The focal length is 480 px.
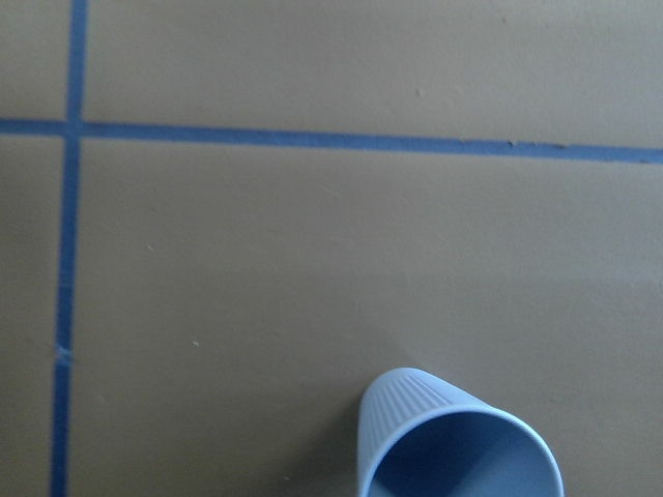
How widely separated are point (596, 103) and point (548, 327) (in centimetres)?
14.6

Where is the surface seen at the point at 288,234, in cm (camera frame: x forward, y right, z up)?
(29.2, -2.6, 1.0)

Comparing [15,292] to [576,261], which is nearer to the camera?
[15,292]

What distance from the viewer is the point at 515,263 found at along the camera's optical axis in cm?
30.2

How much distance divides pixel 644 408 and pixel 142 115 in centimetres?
36.3

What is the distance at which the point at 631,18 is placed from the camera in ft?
1.009

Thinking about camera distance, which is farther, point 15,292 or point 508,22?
point 508,22

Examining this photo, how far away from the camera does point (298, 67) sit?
11.55 inches

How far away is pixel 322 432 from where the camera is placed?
0.293 m

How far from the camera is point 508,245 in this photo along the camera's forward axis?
30.2 cm

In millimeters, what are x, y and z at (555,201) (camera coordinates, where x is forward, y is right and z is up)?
(304, 141, 32)

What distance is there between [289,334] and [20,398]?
0.161 m

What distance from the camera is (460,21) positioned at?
300 millimetres

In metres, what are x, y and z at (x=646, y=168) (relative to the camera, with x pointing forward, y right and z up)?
(0.308, 0.202, 0.053)

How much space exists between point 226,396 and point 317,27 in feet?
0.756

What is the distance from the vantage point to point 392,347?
29.6 centimetres

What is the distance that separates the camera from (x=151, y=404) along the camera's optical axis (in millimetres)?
286

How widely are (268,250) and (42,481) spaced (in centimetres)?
19.0

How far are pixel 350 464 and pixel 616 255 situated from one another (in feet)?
0.698

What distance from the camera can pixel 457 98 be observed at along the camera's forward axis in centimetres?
30.0
